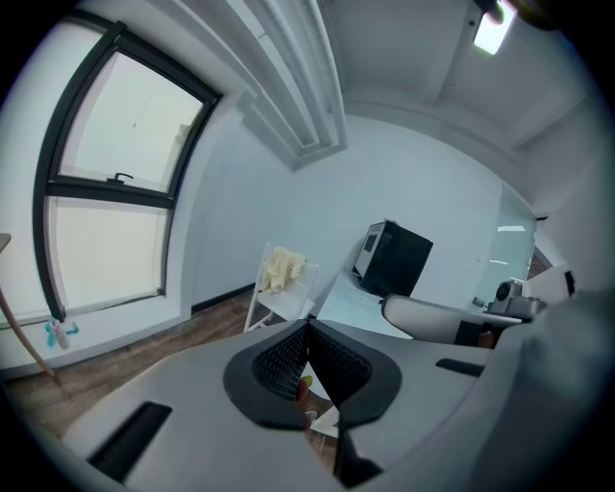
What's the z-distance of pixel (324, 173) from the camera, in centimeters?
Estimated at 151.7 cm.
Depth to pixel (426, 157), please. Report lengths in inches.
I'd say 45.0 in.
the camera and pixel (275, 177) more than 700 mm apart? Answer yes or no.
Yes
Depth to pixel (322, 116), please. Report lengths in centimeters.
Maybe 106.0 cm.
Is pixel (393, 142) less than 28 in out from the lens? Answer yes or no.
No
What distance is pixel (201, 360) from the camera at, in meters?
It's about 0.049 m away.
